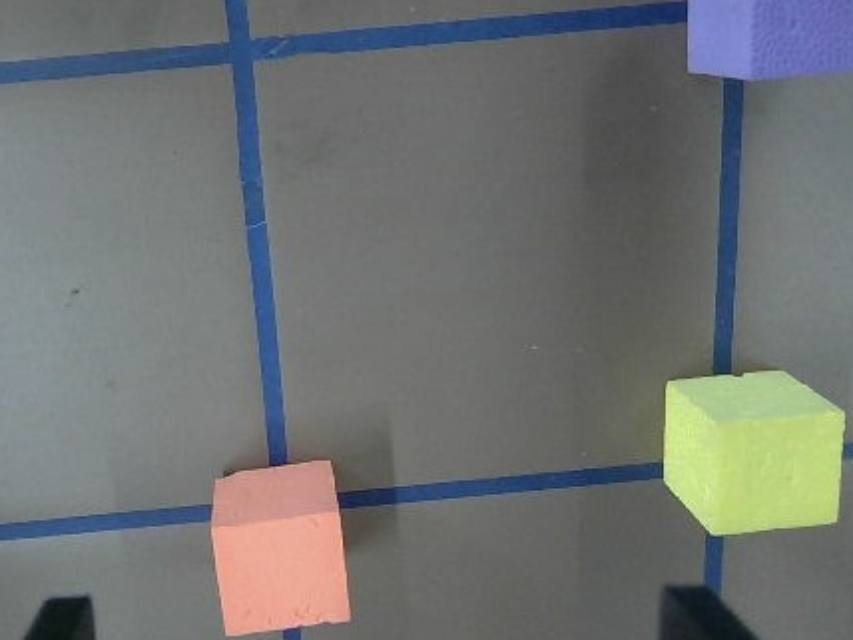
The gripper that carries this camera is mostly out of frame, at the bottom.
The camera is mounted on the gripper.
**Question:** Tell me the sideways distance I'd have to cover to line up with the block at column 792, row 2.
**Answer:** Roughly 19.0cm to the right for the block at column 792, row 2.

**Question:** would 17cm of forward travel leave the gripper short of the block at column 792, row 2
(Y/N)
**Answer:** Y

